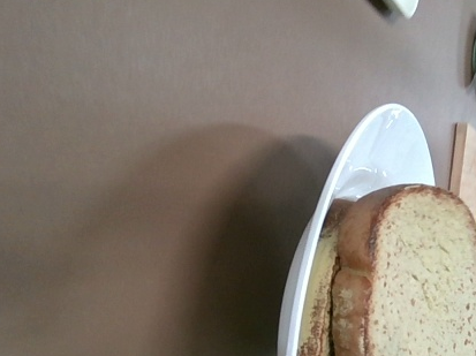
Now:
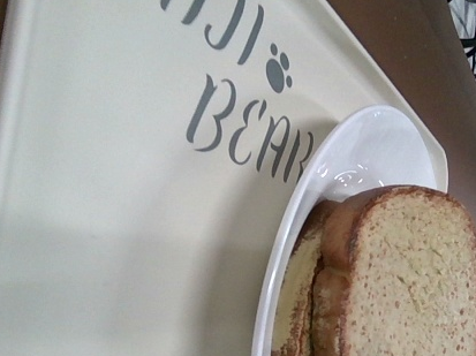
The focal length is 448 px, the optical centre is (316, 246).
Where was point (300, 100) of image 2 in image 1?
out of view
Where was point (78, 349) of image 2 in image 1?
out of view
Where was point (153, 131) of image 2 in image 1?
out of view
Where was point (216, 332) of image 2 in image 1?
out of view
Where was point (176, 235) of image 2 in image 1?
out of view
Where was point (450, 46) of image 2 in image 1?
out of view
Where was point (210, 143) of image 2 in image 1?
out of view
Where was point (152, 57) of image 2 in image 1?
out of view
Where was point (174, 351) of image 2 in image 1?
out of view
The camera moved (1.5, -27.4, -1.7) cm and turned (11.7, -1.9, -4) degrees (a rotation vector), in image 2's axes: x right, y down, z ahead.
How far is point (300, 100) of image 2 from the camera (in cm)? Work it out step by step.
Match in image 1: out of view, so can't triangulate
Depth by eye ≈ 21.0 cm
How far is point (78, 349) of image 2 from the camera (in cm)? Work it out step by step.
Match in image 1: out of view, so can't triangulate
Depth by eye ≈ 12.5 cm
